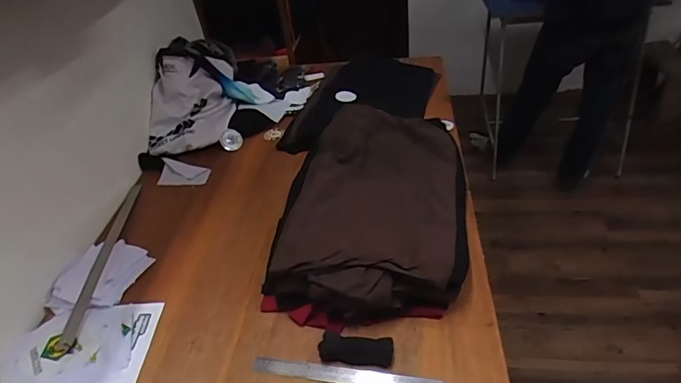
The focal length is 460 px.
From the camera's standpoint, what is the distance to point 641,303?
1742mm

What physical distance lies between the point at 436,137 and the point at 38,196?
0.944m

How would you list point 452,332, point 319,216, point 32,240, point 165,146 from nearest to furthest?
point 452,332, point 319,216, point 32,240, point 165,146

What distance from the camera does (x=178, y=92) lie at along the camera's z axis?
1342 millimetres

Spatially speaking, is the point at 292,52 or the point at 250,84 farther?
the point at 292,52

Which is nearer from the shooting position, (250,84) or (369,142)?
(369,142)

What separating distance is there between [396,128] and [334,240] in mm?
344

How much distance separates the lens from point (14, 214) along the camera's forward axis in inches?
40.81

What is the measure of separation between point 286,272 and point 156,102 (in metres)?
0.788

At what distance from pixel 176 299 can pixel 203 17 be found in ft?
3.811

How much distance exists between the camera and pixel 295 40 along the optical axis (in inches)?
64.13

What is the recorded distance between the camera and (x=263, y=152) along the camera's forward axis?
4.261 feet

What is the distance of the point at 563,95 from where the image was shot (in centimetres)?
264.8

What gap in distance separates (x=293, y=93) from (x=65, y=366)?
3.274ft

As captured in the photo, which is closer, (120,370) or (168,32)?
(120,370)

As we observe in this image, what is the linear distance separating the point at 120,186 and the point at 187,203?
209 mm

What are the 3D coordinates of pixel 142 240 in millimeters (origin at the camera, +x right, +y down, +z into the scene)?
(-461, 113, 1060)

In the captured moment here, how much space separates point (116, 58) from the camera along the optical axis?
1.227 metres

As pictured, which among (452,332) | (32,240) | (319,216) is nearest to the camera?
(452,332)

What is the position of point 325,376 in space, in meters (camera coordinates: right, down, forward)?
(-0.025, 0.312, 0.771)

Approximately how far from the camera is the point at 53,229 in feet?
3.570

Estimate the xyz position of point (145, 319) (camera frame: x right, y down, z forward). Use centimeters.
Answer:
(-38.1, 25.1, 89.2)

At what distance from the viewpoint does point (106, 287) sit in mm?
932
